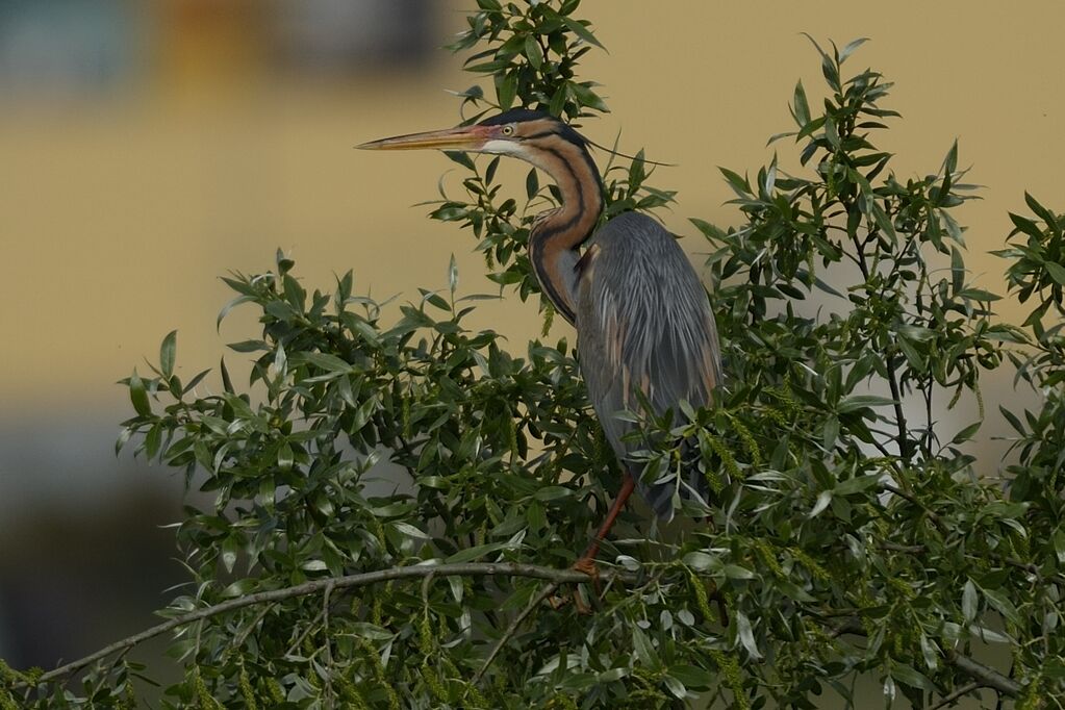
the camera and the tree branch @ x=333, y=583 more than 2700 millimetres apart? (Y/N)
N

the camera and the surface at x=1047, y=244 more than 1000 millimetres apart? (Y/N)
Y

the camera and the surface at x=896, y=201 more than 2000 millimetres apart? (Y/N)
Y

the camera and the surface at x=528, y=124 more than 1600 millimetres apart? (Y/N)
Y

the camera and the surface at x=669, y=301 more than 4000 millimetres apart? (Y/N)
N

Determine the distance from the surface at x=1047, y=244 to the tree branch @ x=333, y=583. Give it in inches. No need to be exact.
Approximately 32 inches.

